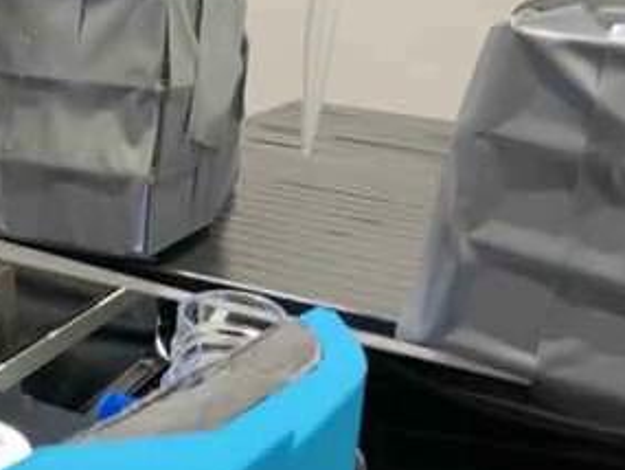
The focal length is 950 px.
What is the direct line distance between point (229, 42) and point (194, 209)? Use m.
0.077
what depth is point (470, 249) at
Use m.
0.321
How far back from the lens is point (235, 176)? Use m.
0.475
